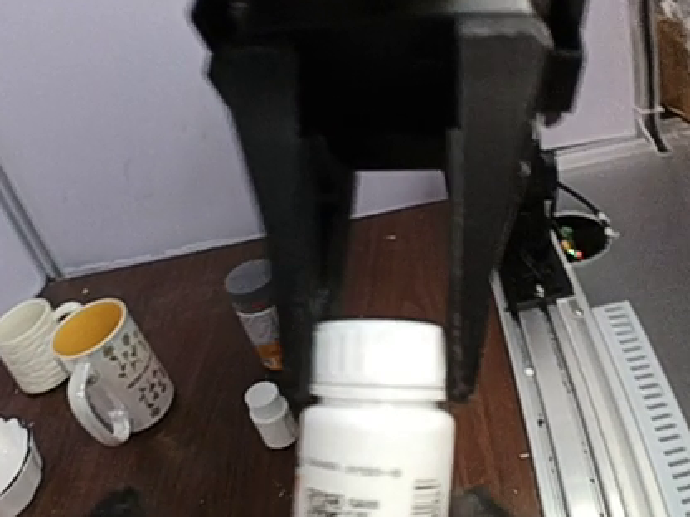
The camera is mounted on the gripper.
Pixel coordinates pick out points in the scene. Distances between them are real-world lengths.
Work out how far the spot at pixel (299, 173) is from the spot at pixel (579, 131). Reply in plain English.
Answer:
Measured point to point, the spot at pixel (299, 173) and the spot at pixel (579, 131) are 73.7 cm apart.
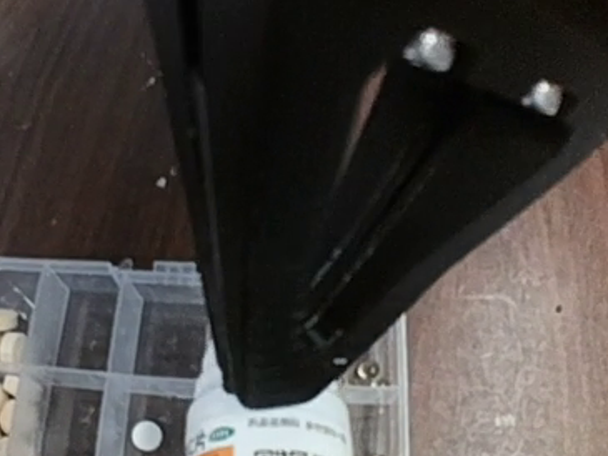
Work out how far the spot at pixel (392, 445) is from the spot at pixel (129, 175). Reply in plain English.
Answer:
Measured point to point, the spot at pixel (392, 445) and the spot at pixel (129, 175) are 12.2 cm apart.
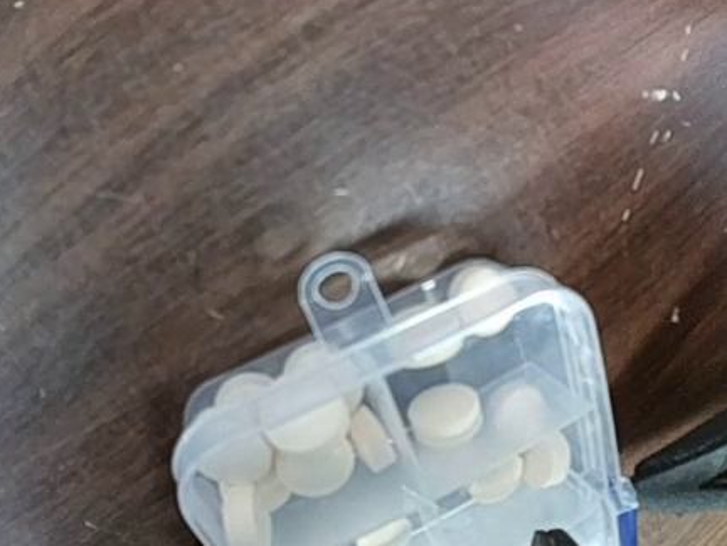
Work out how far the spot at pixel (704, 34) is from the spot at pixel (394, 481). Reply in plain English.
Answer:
Measured point to point, the spot at pixel (704, 34) and the spot at pixel (394, 481) are 10.9 cm apart.
